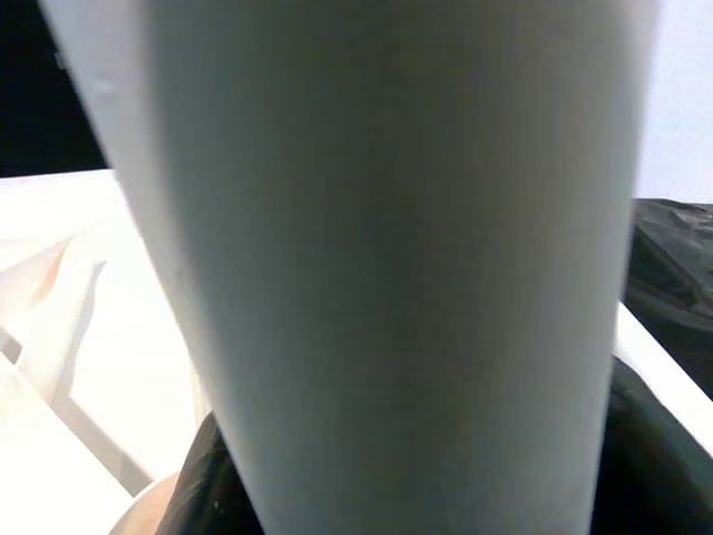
| distance camera to point (390, 349) | 0.049m |
| distance camera to the leg at (390, 280) | 0.047m |
| distance camera to point (516, 397) | 0.055m |
| distance camera to point (233, 127) | 0.045m |
| distance camera to point (508, 428) | 0.055m |
| distance camera to point (414, 65) | 0.042m |
| viewer distance to point (566, 106) | 0.072m |
| point (345, 106) depth (from camera) | 0.042m |
